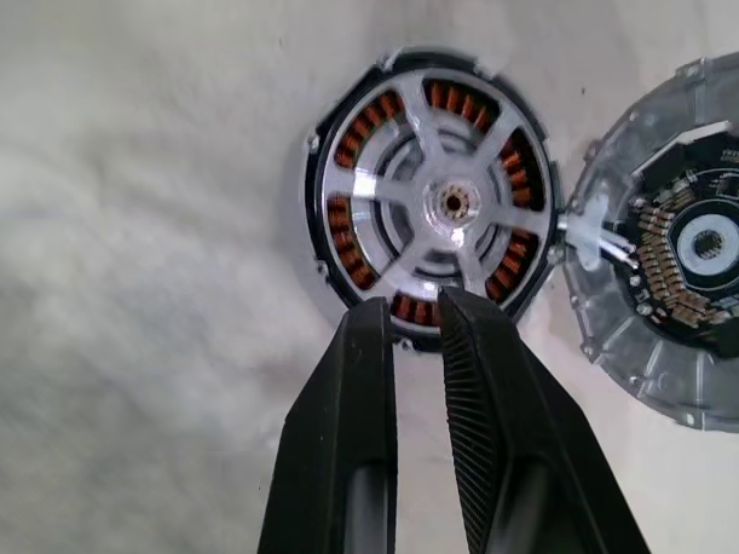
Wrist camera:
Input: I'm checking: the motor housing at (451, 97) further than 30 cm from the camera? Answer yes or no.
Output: No
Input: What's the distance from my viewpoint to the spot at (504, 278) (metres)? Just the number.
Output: 0.147
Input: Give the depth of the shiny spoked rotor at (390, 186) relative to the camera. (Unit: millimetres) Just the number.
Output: 141
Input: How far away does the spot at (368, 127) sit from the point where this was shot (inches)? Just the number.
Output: 5.8
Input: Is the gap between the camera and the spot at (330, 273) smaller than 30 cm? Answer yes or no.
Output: Yes
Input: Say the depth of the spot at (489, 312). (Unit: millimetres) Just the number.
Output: 82
